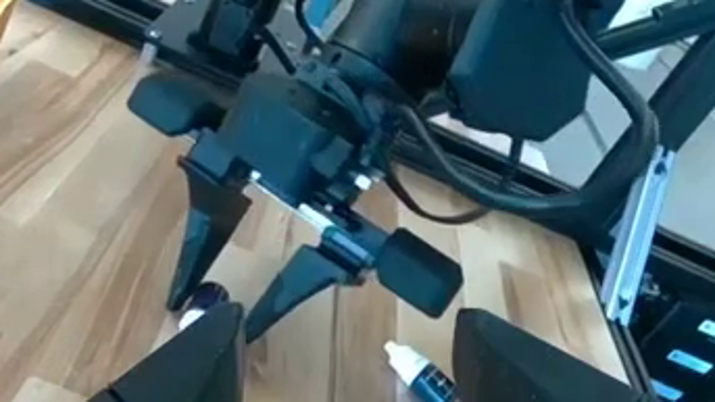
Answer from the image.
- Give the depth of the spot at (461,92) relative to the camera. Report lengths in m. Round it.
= 0.27
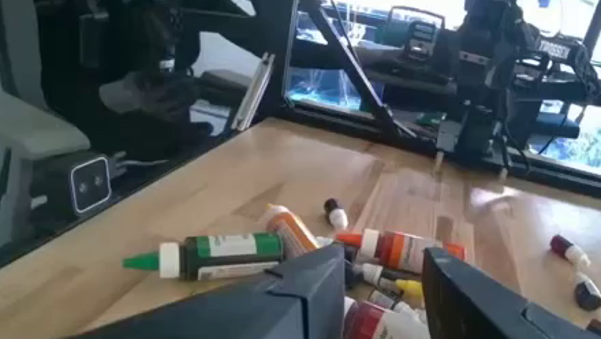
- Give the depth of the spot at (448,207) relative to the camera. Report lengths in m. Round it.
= 0.55
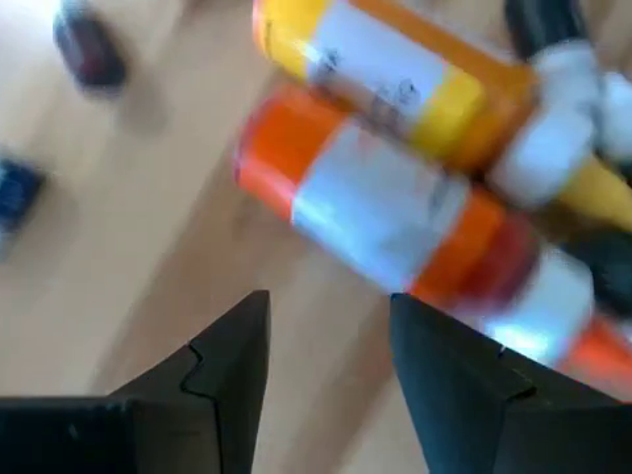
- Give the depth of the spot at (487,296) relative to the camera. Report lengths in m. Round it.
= 0.10
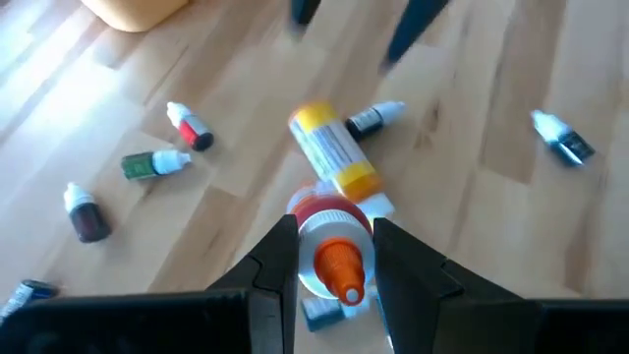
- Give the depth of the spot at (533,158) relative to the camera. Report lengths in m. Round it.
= 0.24
